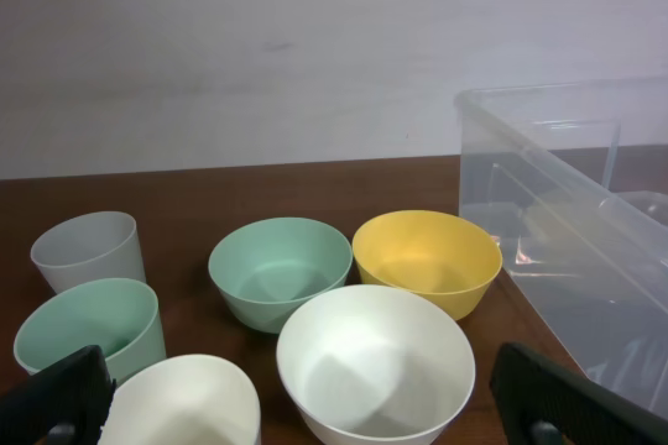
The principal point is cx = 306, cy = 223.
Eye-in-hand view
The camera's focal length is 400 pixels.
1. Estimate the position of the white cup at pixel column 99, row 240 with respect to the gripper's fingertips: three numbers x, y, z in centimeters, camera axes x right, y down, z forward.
[-17.5, -1.9, 24.6]
